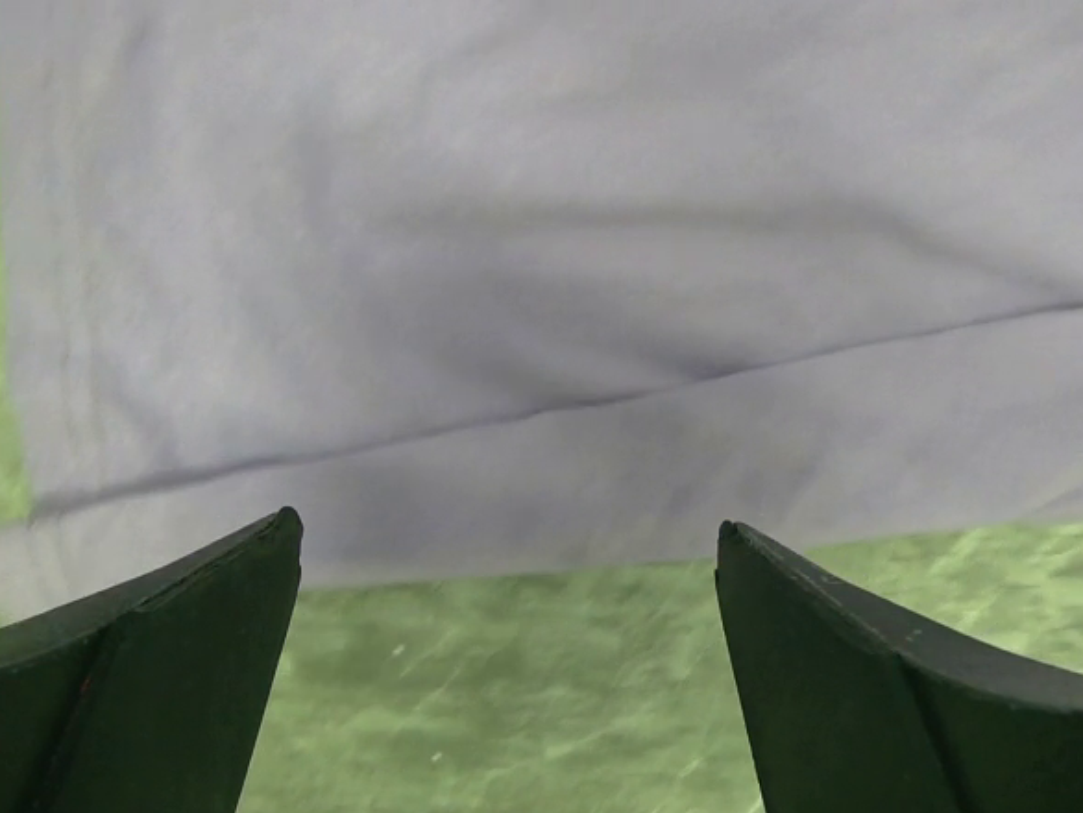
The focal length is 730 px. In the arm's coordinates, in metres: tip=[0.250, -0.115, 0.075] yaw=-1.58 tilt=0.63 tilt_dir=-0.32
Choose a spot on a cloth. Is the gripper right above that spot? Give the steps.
Cloth: at (494, 285)
Where the gripper would land: (467, 447)
Offset right in the picture ~ 0.009 m
Offset up in the picture ~ 0.046 m
Picture right, in the arm's axes = (cos(yaw), sin(yaw)) = (cos(-1.58), sin(-1.58)) = (-0.009, -1.000)
Picture up, in the arm's axes = (-sin(yaw), cos(yaw)) = (1.000, -0.009)
Move = offset right * picture right + offset up * picture up = 0.009 * (-0.009, -1.000) + 0.046 * (1.000, -0.009) = (0.046, -0.009) m
Target = tip + move = (0.250, -0.115) + (0.046, -0.009) = (0.296, -0.124) m
Length of the move = sqrt(0.046**2 + (-0.009)**2) = 0.047 m
Lined up (within 0.02 m)? 0.047 >= 0.02, so no
